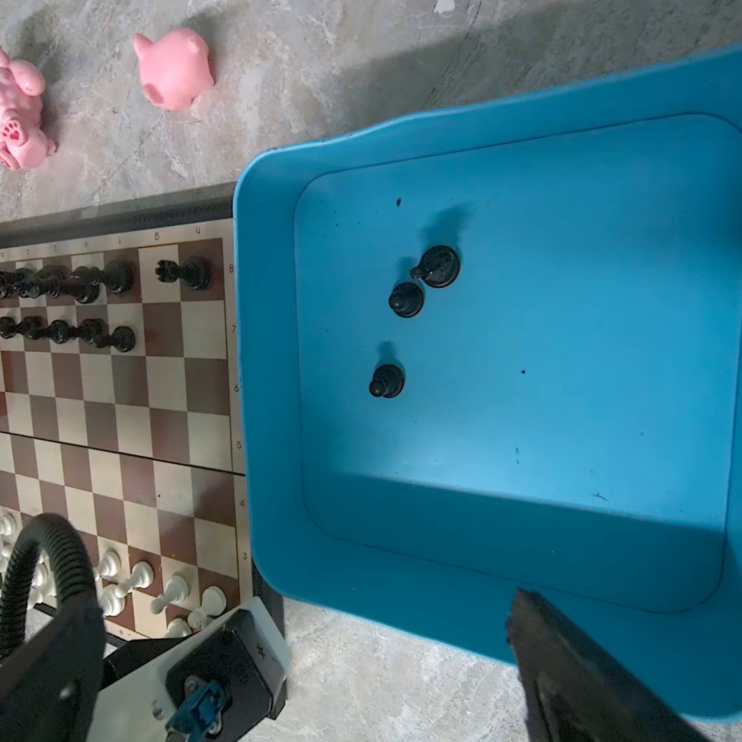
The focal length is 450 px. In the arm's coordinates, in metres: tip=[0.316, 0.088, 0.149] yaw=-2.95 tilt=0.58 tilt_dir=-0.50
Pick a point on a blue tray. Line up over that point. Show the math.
Blue tray: pixel (272, 317)
Going straight down, the gripper lands at: (429, 443)
Gap right in the picture ~ -0.072 m
Gap up in the picture ~ 0.057 m
Picture right, in the arm's axes = (cos(yaw), sin(yaw)) = (cos(-2.95), sin(-2.95)) = (-0.982, -0.190)
Picture up, in the arm's axes = (-sin(yaw), cos(yaw)) = (0.190, -0.982)
Move = gap right * picture right + gap up * picture up = -0.072 * (-0.982, -0.190) + 0.057 * (0.190, -0.982) = (0.082, -0.042) m
New position = tip + move = (0.316, 0.088) + (0.082, -0.042) = (0.398, 0.046) m
Length of the move = sqrt(0.082**2 + (-0.042)**2) = 0.092 m
Lined up before moving (within 0.02 m)? 0.092 >= 0.02, so no
